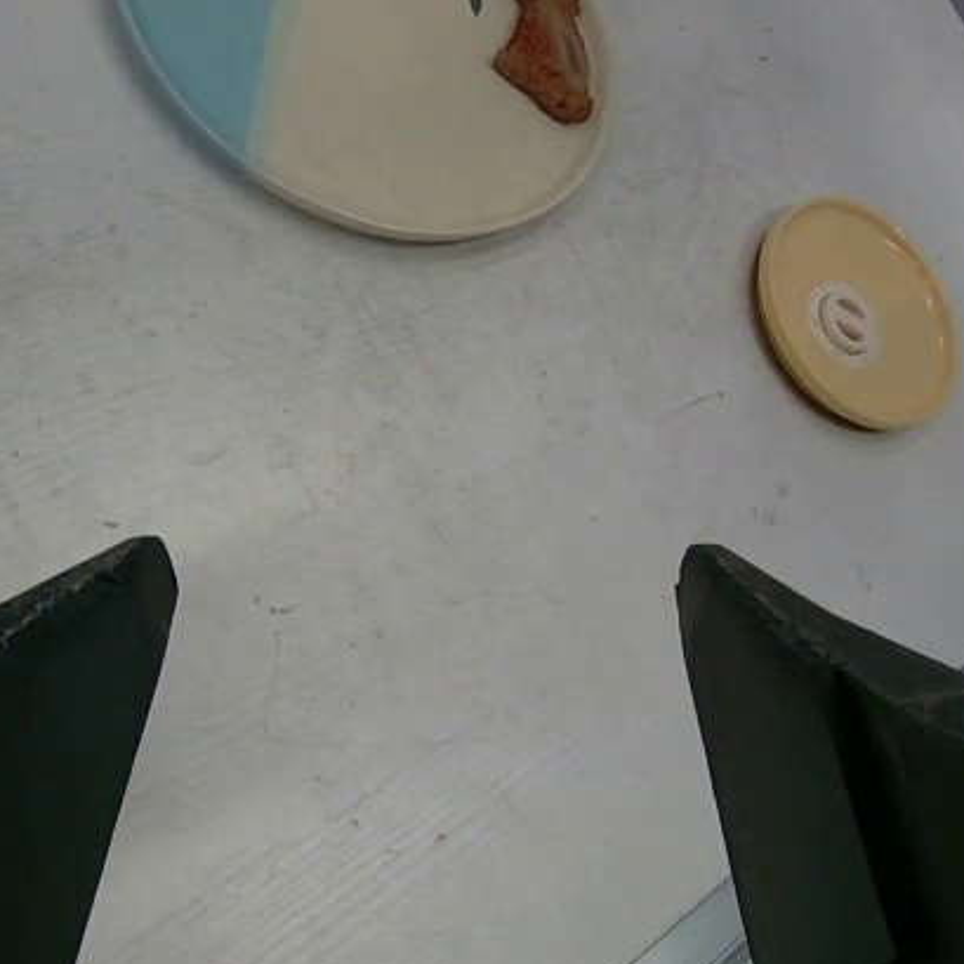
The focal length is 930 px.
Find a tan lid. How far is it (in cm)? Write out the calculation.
Position in the image: (861, 326)
Edges: (802, 206), (911, 423)
Apparent size = √((911 − 802)² + (423 − 206)²) = 243 px
Physical size ≈ 11.2 cm
Distance = focal length × physical size ÷ apparent size = 930 × 11.2 ÷ 243 = 42.9 cm
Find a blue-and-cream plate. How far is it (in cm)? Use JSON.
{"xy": [326, 55], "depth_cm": 35.1}
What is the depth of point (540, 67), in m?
0.38
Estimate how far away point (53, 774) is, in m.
0.11
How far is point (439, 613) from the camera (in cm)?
31.1
